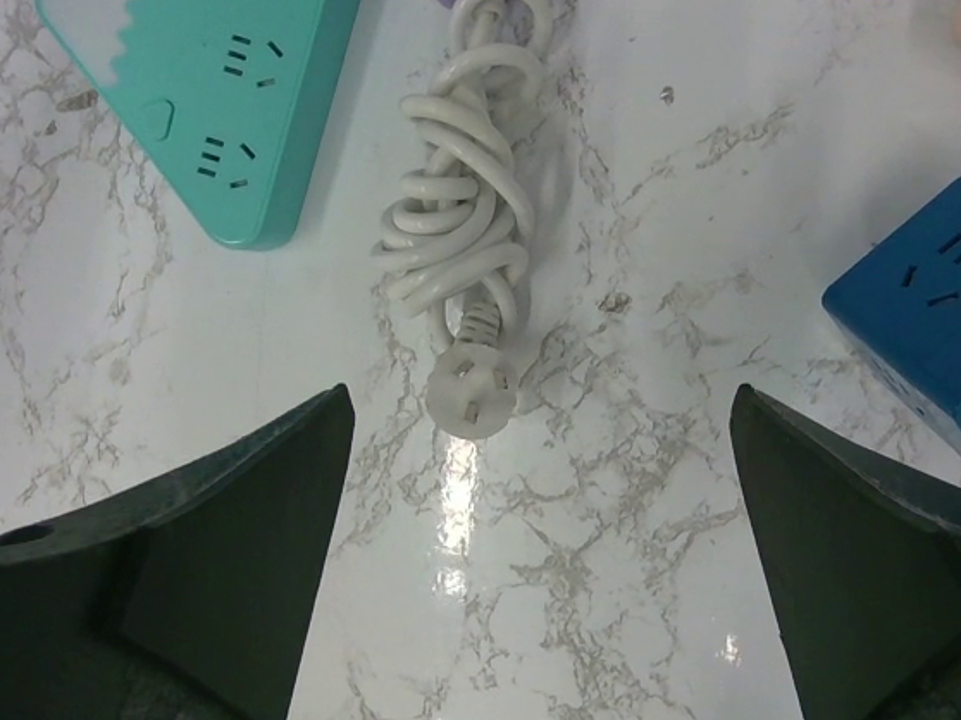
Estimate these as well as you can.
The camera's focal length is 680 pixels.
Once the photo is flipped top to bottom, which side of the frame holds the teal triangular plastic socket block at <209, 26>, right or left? left
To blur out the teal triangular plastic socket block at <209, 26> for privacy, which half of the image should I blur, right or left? left
